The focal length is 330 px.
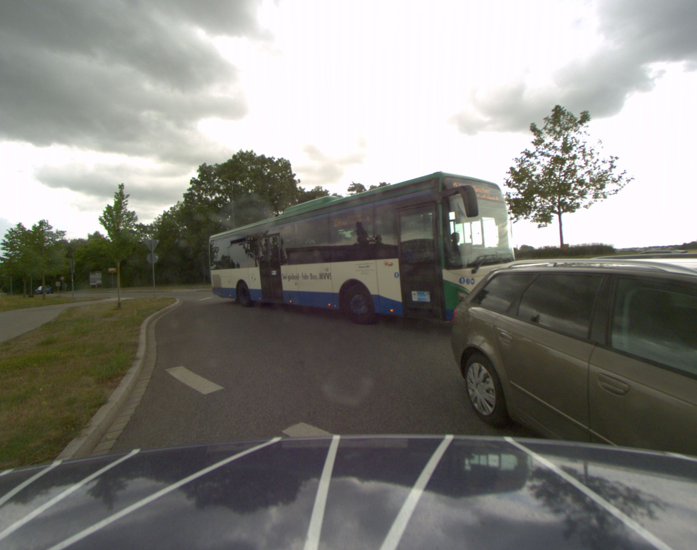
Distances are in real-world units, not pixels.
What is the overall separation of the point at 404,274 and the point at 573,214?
1782cm

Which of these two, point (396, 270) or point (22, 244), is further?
point (22, 244)

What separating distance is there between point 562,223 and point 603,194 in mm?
2477

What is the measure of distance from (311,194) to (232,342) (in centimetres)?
4090

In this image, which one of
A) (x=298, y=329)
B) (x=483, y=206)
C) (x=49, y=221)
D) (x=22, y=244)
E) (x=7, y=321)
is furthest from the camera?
(x=22, y=244)

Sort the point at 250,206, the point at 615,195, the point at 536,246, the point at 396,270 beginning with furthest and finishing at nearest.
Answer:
1. the point at 250,206
2. the point at 536,246
3. the point at 615,195
4. the point at 396,270

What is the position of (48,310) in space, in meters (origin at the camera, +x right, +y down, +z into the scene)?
(-15.29, 1.83, 16.48)

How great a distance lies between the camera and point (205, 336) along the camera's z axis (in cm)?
802

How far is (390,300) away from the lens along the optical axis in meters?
6.77

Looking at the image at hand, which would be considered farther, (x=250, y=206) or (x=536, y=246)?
(x=250, y=206)

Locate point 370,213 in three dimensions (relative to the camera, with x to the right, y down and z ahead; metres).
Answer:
(0.44, -1.31, 7.08)

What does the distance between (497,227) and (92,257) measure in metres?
77.4

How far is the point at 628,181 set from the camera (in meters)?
14.8

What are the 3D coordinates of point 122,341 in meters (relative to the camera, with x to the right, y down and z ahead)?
(-5.08, 1.48, 7.33)

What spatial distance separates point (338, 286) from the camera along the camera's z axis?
315 inches

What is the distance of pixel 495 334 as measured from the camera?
2.89 metres

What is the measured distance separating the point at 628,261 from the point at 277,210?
1591 inches

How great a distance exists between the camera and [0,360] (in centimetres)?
620

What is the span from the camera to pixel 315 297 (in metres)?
8.74

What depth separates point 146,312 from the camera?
1270 centimetres

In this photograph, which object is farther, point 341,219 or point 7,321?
point 7,321

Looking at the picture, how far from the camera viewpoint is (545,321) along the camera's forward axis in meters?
2.82

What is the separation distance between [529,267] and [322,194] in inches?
1414
